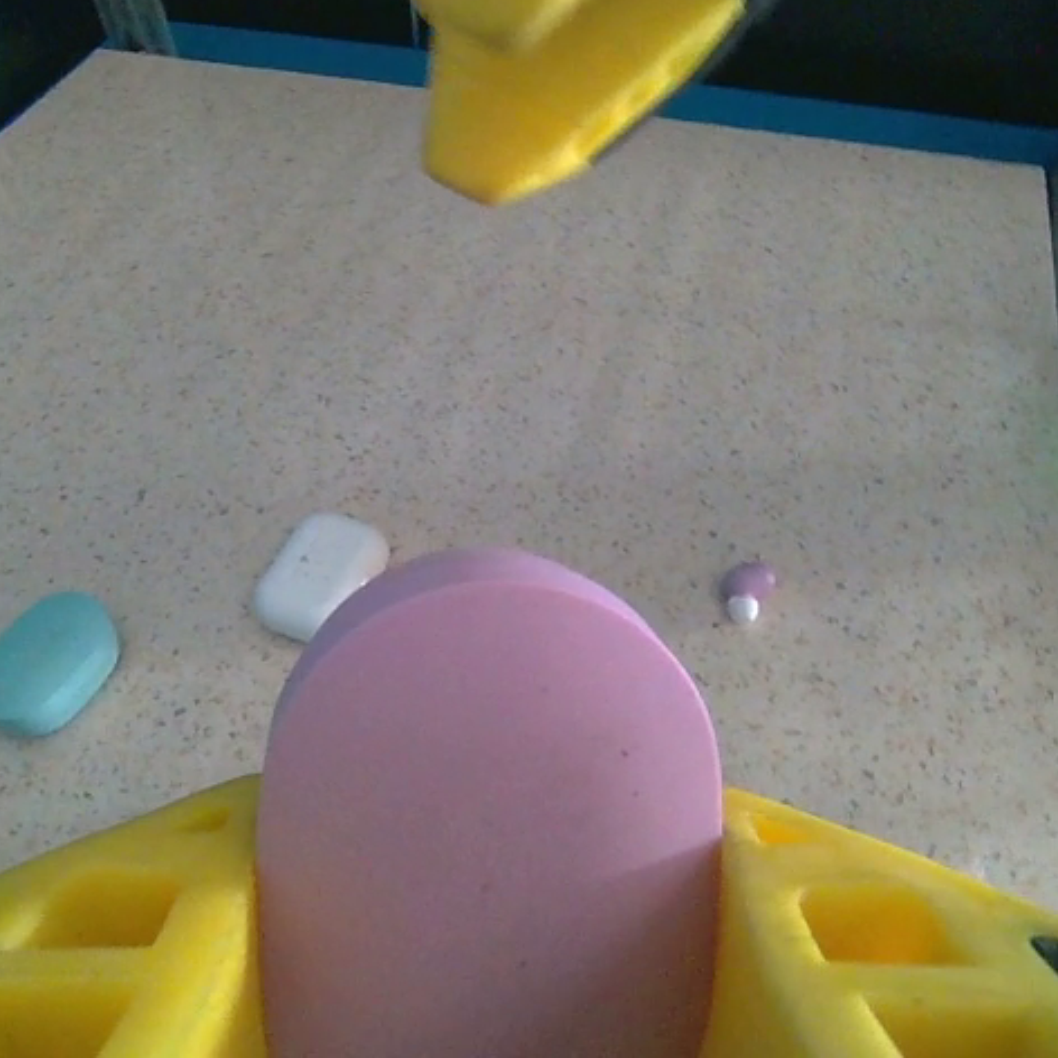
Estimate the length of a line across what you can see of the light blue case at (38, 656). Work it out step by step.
Physical size: about 4.4 cm
Edge pixels: (9, 627), (85, 703)
Apparent size = sqrt((85 - 9)^2 + (703 - 627)^2) = 107 px
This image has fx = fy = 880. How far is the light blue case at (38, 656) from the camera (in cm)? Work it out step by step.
Depth = focal length * physical size / apparent size = 880 * 4.4 / 107 = 36.2 cm
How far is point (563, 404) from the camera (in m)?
0.441
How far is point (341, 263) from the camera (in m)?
0.517
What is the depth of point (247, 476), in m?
0.423
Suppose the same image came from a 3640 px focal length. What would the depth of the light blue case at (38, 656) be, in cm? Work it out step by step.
Depth = focal length * physical size / apparent size = 3640 * 4.4 / 107 = 149.7 cm
